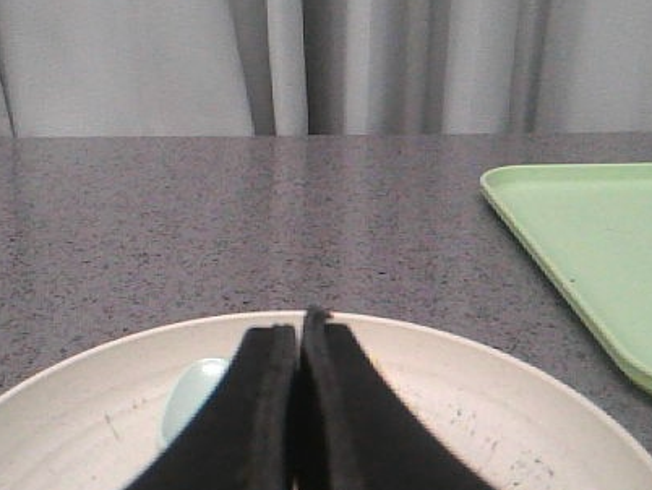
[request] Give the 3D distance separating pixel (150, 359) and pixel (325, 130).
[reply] 42.1 centimetres
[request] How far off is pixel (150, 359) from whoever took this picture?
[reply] 28.0 centimetres
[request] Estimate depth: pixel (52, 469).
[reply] 24.6 centimetres
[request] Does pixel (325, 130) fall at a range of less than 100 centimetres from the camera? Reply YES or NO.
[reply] YES
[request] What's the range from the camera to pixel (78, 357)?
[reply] 26.6 centimetres
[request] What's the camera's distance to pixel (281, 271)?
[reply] 40.0 centimetres
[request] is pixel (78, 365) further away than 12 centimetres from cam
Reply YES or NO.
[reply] YES
